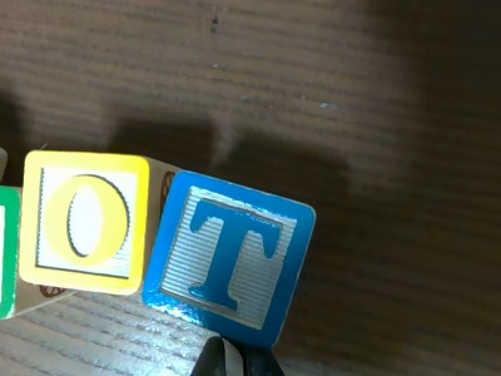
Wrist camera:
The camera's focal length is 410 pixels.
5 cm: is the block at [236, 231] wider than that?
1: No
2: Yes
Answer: 1
